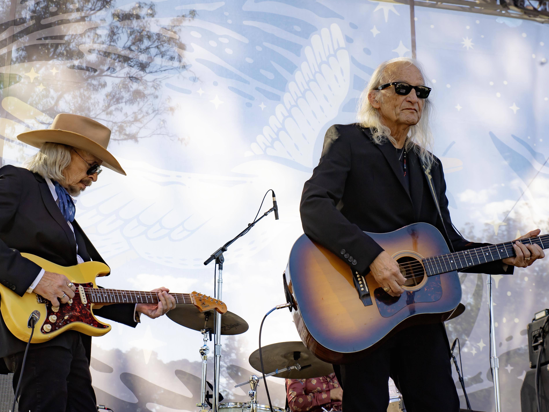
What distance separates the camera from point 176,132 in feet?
18.6

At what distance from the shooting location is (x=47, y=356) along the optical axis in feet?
8.30

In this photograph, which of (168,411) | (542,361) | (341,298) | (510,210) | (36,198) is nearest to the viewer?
(341,298)

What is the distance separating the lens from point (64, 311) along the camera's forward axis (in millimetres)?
2679

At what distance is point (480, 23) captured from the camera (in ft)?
20.7

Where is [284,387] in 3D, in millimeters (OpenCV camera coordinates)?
(96, 1699, 5067)

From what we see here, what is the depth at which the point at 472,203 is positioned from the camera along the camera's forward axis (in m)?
5.80

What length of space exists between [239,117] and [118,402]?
3.02 metres

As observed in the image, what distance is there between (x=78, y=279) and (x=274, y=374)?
191 centimetres

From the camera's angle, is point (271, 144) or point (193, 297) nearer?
point (193, 297)

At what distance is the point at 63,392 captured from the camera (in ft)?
8.21

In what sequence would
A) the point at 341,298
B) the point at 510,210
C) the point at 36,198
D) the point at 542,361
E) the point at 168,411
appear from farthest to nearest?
the point at 510,210 > the point at 168,411 > the point at 542,361 > the point at 36,198 > the point at 341,298

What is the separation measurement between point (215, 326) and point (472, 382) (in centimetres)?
275

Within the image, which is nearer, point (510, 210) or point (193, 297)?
point (193, 297)

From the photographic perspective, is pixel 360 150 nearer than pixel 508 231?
Yes

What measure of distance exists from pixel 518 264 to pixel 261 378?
284 cm

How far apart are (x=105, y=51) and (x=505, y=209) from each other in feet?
15.0

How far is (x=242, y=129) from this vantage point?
5749 millimetres

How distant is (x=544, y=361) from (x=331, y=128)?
2.35 m

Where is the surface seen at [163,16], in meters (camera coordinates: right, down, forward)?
(-1.20, -2.05, 5.94)

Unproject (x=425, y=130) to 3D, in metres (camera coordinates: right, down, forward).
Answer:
(0.86, -0.43, 3.08)

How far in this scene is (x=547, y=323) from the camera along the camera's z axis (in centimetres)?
371

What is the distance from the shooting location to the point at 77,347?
2.78 metres
